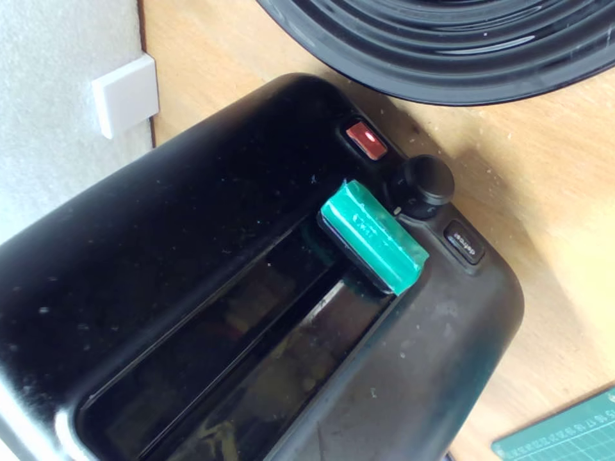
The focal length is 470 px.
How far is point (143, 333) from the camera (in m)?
0.18
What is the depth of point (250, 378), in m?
0.19
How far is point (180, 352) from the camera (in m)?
0.18
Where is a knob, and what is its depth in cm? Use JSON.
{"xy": [421, 187], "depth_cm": 24.9}
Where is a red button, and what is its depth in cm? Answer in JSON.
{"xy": [370, 146], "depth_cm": 26.9}
